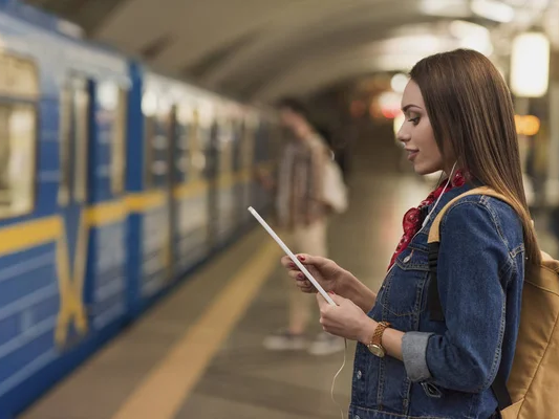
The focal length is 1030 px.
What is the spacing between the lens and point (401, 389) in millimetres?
2045

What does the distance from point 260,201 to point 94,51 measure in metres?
12.6

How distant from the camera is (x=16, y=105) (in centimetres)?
494

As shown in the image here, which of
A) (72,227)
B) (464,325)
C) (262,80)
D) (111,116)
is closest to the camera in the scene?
(464,325)

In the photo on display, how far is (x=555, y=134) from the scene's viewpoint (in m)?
15.4

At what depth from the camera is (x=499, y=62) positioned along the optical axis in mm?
14763

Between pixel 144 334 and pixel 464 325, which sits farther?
pixel 144 334

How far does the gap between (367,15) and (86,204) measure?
1647 centimetres

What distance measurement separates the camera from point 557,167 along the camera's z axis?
15450mm

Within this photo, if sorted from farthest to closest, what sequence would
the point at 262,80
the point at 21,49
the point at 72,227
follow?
1. the point at 262,80
2. the point at 72,227
3. the point at 21,49

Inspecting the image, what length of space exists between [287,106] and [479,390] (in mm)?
5576

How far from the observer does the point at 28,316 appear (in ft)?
17.1

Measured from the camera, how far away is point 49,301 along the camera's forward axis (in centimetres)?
562

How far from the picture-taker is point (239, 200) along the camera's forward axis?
15.6 metres

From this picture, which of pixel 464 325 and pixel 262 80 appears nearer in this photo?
pixel 464 325

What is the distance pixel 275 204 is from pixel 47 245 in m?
2.55

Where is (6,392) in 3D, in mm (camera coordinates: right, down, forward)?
(-1297, 871, 4910)

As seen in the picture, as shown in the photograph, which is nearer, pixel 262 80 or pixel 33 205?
pixel 33 205

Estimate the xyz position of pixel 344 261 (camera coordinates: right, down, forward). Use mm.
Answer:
(817, 652, 12998)

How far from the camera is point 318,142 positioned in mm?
7432

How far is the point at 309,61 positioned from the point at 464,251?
1099 inches

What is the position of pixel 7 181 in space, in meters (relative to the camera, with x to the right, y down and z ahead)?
(-1.27, -0.13, 4.84)

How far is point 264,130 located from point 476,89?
57.7 feet
